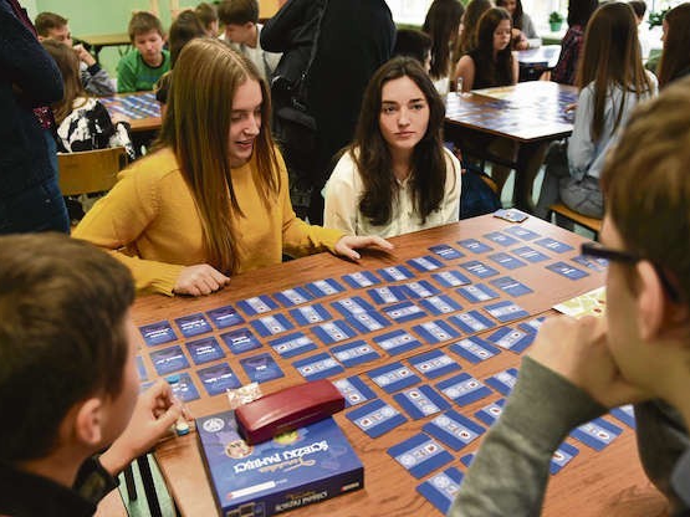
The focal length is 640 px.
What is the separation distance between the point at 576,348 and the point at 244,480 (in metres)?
0.59

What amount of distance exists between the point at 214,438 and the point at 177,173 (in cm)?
106

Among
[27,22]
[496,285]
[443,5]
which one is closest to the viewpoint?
[496,285]

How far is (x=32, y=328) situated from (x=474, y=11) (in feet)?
19.3

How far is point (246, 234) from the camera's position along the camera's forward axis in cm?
219

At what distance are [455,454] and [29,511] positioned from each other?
733mm

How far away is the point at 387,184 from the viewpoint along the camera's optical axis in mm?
2498

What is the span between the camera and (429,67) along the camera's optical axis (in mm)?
5165

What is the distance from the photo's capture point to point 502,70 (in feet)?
18.5

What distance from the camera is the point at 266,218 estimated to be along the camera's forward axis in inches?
88.5

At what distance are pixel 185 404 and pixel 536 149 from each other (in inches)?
130

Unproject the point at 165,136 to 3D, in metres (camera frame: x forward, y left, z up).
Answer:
(2.09, 0.59, 0.40)

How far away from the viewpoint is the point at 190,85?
1963 millimetres

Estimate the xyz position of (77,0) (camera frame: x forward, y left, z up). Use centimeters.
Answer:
(853, 360, 347)

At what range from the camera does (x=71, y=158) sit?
2.93 m

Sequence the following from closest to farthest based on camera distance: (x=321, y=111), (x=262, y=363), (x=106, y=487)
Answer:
(x=106, y=487)
(x=262, y=363)
(x=321, y=111)

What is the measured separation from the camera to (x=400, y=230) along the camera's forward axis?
8.29 feet

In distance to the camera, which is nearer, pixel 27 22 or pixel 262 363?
pixel 262 363

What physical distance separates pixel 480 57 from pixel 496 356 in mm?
4463

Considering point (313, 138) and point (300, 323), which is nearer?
point (300, 323)

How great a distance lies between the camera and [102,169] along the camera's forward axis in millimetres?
3037

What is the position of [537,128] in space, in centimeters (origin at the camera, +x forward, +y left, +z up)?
(396, -118, 80)

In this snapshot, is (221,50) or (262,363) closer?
(262,363)
